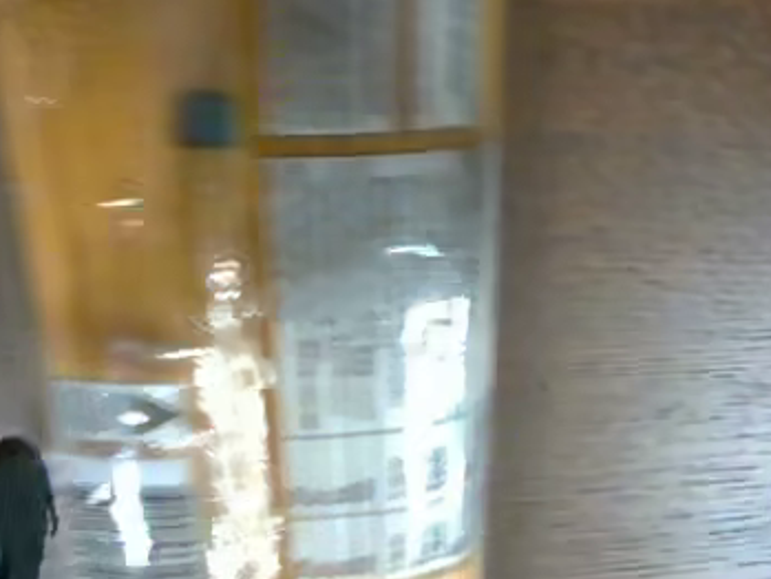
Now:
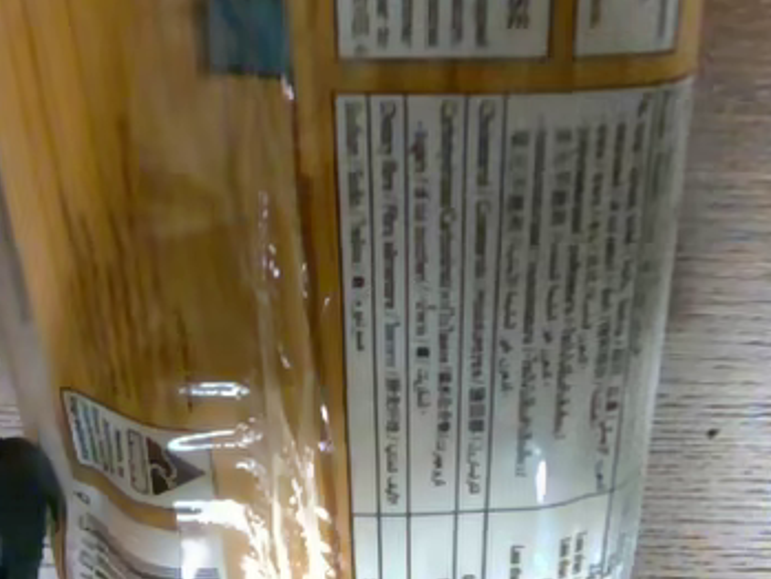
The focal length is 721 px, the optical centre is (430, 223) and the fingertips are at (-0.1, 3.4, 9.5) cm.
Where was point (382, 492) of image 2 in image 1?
[302, 421]
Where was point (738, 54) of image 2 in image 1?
[539, 118]
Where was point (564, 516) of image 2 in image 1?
[430, 435]
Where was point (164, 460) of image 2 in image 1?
[145, 409]
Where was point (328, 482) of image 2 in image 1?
[266, 414]
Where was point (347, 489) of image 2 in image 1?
[279, 419]
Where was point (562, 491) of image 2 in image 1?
[427, 417]
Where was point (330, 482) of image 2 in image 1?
[267, 414]
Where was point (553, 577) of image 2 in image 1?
[424, 482]
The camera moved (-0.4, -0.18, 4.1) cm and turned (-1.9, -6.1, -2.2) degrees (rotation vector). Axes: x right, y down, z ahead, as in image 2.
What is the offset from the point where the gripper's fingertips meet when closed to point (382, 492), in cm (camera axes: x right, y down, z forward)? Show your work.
Match in image 1: (302, 421)
Lens distortion: small
Without the rotation = (302, 421) rotated by (1.9, 6.1, 2.2) degrees = (374, 390)
Shift in y = 390 − 492 = -102 px
Pixels from centre = 390 − 223 = 167 px
Depth = (focal length × move down − pixels from centre × move ahead) / shift = (721 × (-0.18) − 167 × 4.1) / (-102) = (-129.78 − 684.7) / (-102) = -814.48 / (-102) = 8.0 cm
Right of the camera = (x − centre x) × depth / focal length = (382 − 430) × 8.0 / 721 = -0.5 cm
Down from the camera = (y − centre y) × depth / focal length = (492 − 223) × 8.0 / 721 = 3.0 cm
From the fingertips = (right, down, depth) − fingertips = (-0.5, 3.0, 8.0) − (-0.1, 3.4, 9.5) = (-0.4, -0.4, -1.5) cm
Between the fingers? maybe
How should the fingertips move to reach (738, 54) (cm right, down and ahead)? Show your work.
Match in image 1: (539, 118)
Lens distortion: small
Without the rotation = (539, 118) rotated by (1.9, 6.1, 2.2) degrees = (624, 97)
Shift in x = 624 − 738 = -114 px
Pixels from centre = 624 − 430 = 194 px
Depth = (focal length × move right − pixels from centre × move ahead) / shift = (721 × (-0.4) − 194 × 4.1) / (-114) = (-288.4 − 795.4) / (-114) = -1083.8 / (-114) = 9.5 cm
Right of the camera = (x − centre x) × depth / focal length = (738 − 430) × 9.5 / 721 = 4.1 cm
Down from the camera = (y − centre y) × depth / focal length = (54 − 223) × 9.5 / 721 = -2.2 cm
From the fingertips = (right, down, depth) − fingertips = (4.1, -2.2, 9.5) − (-0.1, 3.4, 9.5) = (4.2, -5.6, 0.0) cm
Between the fingers? no
